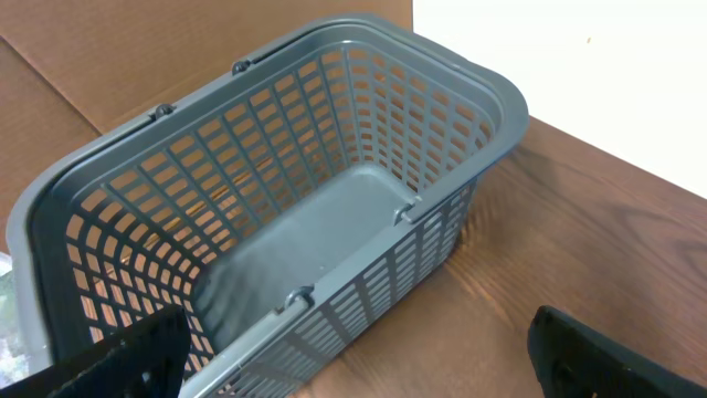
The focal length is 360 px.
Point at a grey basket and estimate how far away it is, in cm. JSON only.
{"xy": [263, 208], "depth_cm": 54.9}
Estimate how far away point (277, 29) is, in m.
0.59
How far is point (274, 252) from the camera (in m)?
0.56
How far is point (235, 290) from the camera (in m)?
0.54
